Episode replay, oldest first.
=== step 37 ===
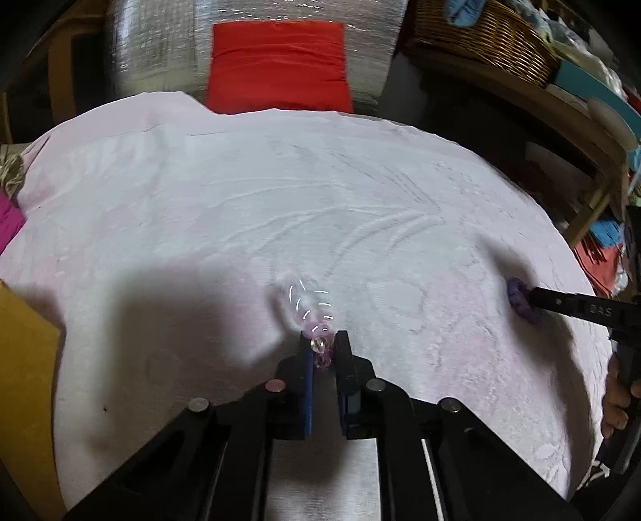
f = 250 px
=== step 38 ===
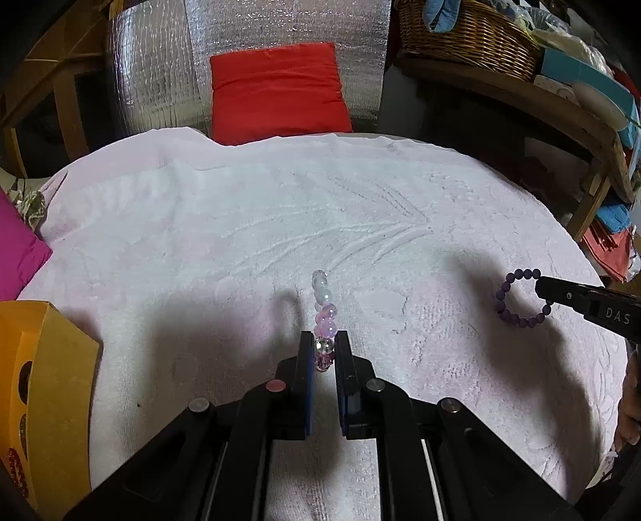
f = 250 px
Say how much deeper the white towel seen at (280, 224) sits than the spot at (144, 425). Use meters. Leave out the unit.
0.129
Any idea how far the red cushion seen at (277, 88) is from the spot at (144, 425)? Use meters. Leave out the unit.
0.766
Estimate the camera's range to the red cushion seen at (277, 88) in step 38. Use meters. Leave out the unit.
0.544
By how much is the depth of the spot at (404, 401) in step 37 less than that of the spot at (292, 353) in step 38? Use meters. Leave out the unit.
0.083
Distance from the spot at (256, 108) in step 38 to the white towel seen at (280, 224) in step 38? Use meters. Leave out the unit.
0.520
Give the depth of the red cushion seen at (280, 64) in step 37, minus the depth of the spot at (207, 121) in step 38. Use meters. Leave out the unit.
-0.223
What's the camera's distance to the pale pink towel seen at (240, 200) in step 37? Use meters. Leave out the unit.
0.192
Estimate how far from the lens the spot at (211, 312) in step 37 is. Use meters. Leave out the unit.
0.128
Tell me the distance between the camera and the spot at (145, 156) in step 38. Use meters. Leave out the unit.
0.343
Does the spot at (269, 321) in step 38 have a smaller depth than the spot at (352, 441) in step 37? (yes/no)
No.
